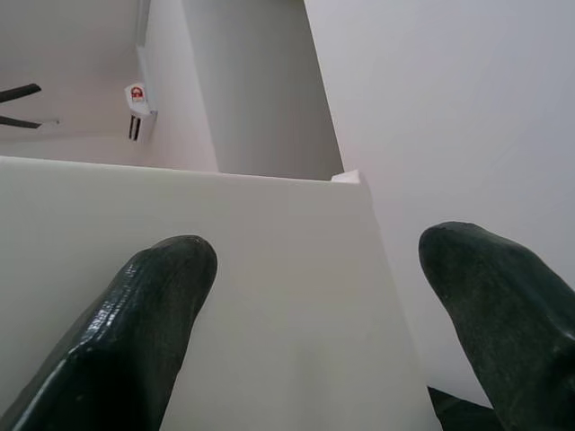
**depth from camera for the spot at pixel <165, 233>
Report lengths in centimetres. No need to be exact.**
Maybe 11 centimetres.

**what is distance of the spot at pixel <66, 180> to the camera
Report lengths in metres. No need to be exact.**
Roughly 0.09 metres from the viewpoint.

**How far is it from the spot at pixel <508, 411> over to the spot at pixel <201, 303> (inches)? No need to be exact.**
~3 inches

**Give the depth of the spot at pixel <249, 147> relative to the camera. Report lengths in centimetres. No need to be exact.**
Somewhere near 90 centimetres.

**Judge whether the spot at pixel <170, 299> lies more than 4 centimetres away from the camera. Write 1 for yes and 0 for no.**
1

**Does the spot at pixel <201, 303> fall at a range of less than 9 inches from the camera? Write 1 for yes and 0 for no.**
1

